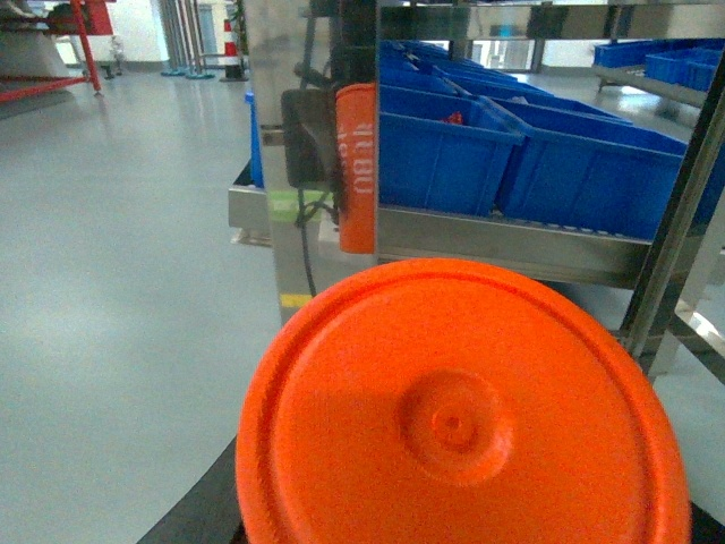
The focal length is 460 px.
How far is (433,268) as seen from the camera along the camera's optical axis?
0.07m

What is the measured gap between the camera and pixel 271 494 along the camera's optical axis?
0.07m

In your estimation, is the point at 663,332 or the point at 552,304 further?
the point at 663,332

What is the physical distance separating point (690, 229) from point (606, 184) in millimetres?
170

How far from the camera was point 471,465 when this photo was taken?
0.07m

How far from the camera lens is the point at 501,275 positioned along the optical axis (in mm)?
71

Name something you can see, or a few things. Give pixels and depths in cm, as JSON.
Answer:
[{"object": "orange disc", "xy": [459, 414], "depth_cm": 7.3}]

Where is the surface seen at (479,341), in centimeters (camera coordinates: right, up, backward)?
(1.7, -0.9, -7.2)

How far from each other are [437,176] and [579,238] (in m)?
0.29

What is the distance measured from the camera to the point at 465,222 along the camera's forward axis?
32.25 inches

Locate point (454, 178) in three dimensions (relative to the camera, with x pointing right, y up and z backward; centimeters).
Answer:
(15.4, 18.9, -83.1)

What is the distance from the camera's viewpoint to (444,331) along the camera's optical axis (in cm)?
7.2

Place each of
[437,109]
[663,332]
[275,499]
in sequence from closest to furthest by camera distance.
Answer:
[275,499]
[663,332]
[437,109]

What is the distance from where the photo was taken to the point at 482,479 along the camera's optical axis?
70 mm

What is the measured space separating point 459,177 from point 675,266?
402 mm

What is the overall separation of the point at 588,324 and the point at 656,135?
126.4 cm

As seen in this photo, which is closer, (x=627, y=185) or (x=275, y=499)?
(x=275, y=499)

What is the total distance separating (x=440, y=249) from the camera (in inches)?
33.51
